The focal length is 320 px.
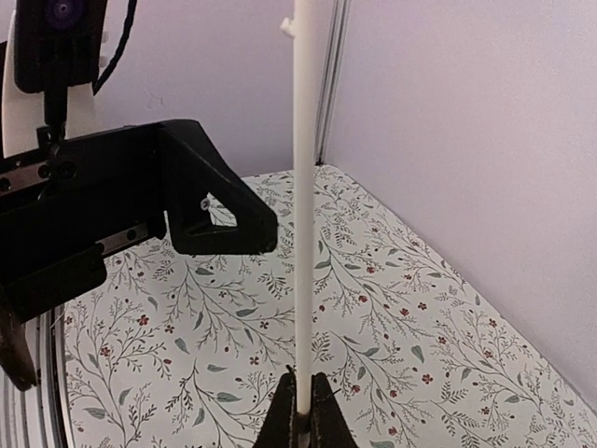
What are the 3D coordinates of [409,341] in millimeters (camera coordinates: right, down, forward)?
(169, 184, 449)

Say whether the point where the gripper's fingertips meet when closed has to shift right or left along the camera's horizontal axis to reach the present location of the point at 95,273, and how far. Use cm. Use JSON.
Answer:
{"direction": "left", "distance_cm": 9.4}

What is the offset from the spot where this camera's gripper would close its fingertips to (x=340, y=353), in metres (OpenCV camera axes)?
(0.056, 0.134, 0.330)

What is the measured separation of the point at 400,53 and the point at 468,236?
410 mm

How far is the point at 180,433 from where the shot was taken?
300mm

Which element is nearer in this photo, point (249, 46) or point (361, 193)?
point (249, 46)

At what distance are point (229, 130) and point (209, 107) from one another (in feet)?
0.277

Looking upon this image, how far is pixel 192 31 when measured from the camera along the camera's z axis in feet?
1.866

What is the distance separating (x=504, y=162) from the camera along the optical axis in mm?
470

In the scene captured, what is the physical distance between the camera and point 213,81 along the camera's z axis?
664 mm

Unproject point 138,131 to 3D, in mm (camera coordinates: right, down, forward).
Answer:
(-73, -41, 127)

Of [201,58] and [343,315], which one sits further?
[201,58]

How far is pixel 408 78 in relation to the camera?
0.604 metres

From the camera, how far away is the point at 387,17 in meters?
0.595

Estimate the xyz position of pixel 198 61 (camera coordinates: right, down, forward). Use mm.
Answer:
(-224, -354, 617)

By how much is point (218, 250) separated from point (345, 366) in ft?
1.126

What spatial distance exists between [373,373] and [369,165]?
0.518 meters

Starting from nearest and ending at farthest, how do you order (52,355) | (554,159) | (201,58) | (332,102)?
(52,355), (554,159), (201,58), (332,102)

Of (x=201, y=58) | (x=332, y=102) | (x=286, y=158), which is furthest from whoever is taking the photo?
(x=286, y=158)

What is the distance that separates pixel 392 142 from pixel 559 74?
0.404 meters

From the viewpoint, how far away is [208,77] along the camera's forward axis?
2.139 feet

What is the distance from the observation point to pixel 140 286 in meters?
0.470

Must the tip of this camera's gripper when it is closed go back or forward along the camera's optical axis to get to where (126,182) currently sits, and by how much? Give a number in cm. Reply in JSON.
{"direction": "forward", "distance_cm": 4.0}

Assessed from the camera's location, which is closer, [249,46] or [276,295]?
[276,295]

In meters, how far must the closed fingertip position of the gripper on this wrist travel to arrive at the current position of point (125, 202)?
0.114

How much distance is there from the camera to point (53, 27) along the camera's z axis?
77mm

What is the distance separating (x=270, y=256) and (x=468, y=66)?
0.508 m
